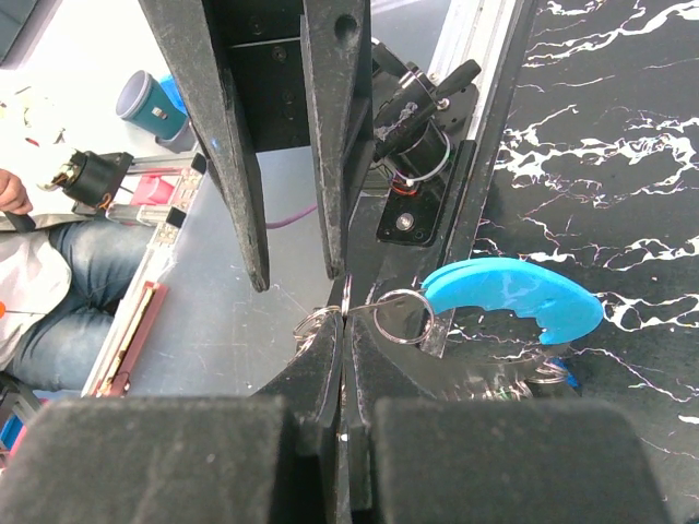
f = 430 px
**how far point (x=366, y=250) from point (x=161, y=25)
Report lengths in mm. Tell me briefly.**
The direct distance between point (x=366, y=250) and point (x=161, y=25) works out to 368 millimeters.

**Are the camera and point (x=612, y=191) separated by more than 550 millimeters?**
Nope.

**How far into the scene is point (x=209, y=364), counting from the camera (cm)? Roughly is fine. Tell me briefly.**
The camera sees point (x=209, y=364) at a depth of 57 centimeters.

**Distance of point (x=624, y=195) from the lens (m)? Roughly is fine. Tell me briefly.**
The depth of point (x=624, y=195) is 0.35 meters.

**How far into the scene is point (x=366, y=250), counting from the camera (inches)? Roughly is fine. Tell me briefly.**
The camera is separated from point (x=366, y=250) by 19 inches.

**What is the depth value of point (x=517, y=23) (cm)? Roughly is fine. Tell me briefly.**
The distance between the lens and point (x=517, y=23) is 49 centimeters.

